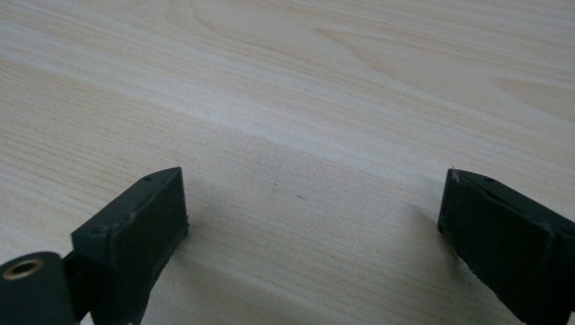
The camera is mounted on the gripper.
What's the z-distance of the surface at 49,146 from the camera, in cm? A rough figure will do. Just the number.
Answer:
12
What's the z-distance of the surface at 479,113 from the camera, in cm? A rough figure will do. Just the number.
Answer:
12
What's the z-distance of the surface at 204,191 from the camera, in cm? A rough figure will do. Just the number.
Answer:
11
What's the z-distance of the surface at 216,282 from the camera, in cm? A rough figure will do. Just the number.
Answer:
9
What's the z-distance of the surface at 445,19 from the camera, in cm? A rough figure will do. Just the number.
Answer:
15
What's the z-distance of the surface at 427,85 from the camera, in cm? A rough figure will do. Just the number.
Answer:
13
